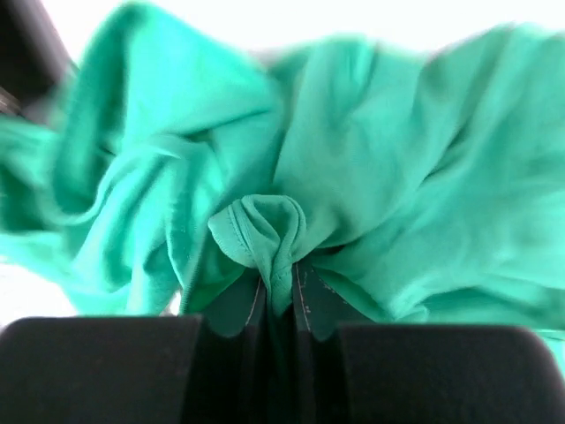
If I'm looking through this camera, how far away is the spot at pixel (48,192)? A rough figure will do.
About 0.16 m
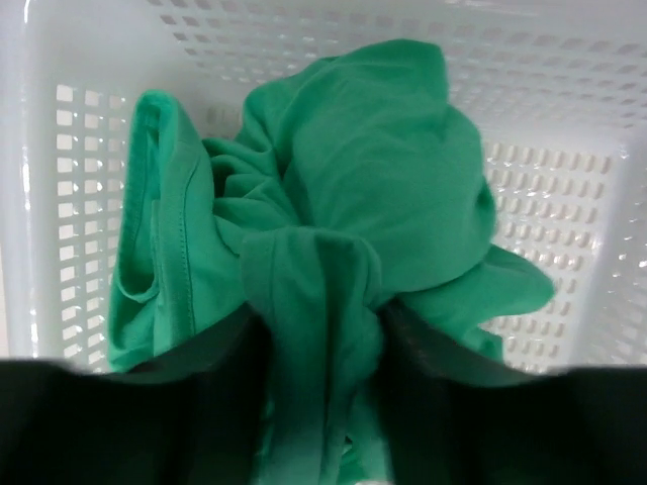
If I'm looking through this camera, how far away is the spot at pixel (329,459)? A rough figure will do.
About 0.10 m
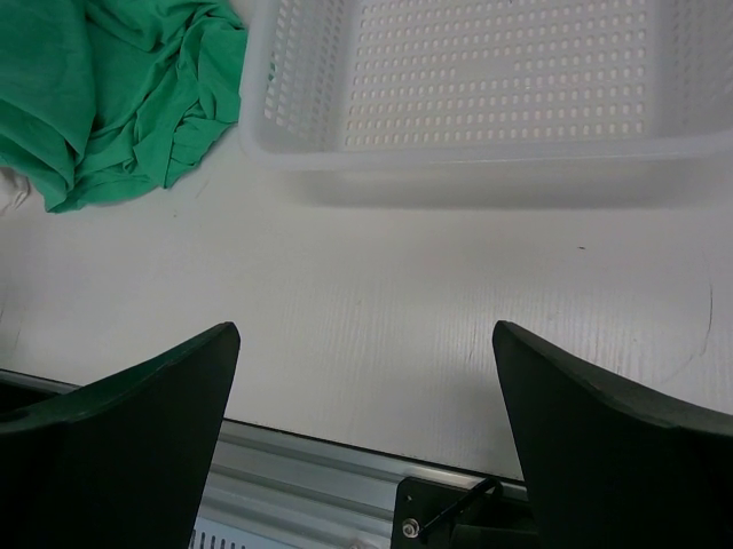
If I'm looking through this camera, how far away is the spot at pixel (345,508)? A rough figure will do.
About 0.37 m
